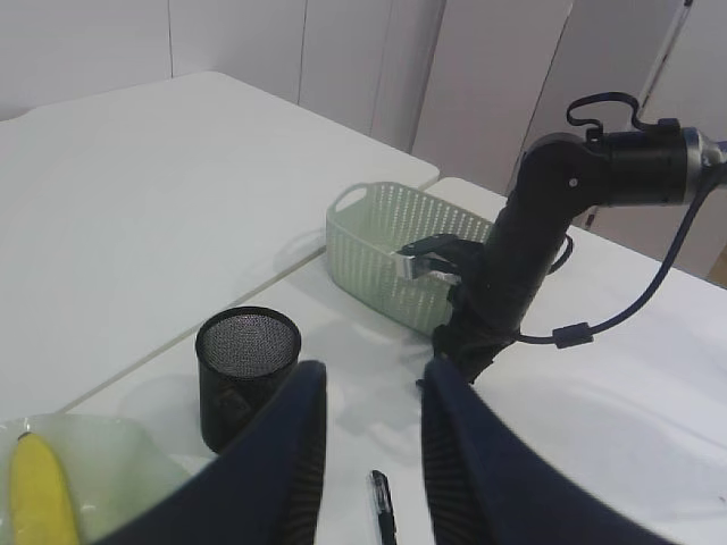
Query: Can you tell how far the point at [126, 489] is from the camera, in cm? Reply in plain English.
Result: Maybe 42.1 centimeters.
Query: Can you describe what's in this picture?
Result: A black robot arm stands at a white table next to a pale green basket, with a black mesh cup, a dark pen-like object and a yellow item in a pale green container nearer the camera.
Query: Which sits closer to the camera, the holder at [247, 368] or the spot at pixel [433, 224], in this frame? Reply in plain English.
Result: That's the holder at [247, 368].
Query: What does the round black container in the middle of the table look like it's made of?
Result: Metal mesh
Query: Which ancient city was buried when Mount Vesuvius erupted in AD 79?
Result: The Roman city of Pompeii was buried by the eruption.
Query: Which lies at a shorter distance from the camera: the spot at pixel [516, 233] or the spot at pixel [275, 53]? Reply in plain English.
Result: The spot at pixel [516, 233] is nearer the lens.
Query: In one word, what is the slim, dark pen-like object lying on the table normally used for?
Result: Writing
